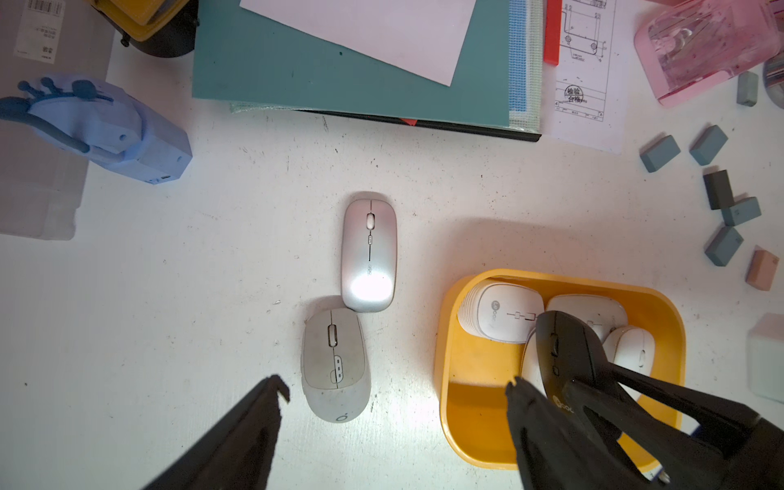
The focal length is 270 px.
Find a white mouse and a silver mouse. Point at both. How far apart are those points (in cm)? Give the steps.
White mouse: pixel (336, 368), depth ≈ 25.3 cm
Silver mouse: pixel (368, 268), depth ≈ 27.4 cm
Gap across the image ≈ 9.0 cm
Depth gap = 27.4 − 25.3 = 2.1 cm
Distance = √(gap across the image² + depth gap²) = √(9.0² + 2.1²) = 9.2 cm
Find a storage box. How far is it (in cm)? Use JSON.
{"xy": [477, 364], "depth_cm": 30.7}
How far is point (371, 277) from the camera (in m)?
0.28
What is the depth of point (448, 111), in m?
0.28
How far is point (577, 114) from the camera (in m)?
0.33
